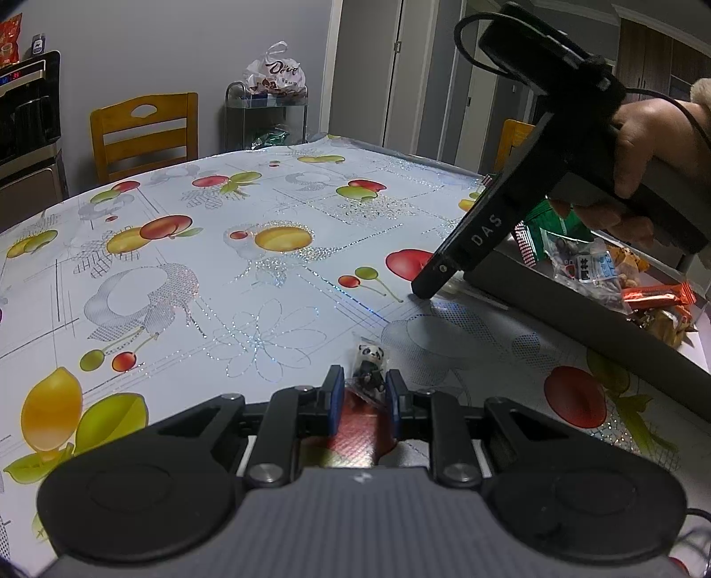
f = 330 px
[request] Based on this photo, what's the distance between the blue-and-white wrapper near (592,266) and the grey box near (577,311) in centimetres? Number only.
[reply] 6.8
[request] Which has more distance from the camera: the spot at pixel (185,82) or the grey box near (577,311)?
[reply] spot at pixel (185,82)
[request] Does the blue-and-white wrapper near (592,266) lie farther from the camera than the spot at pixel (87,186)?
[reply] no
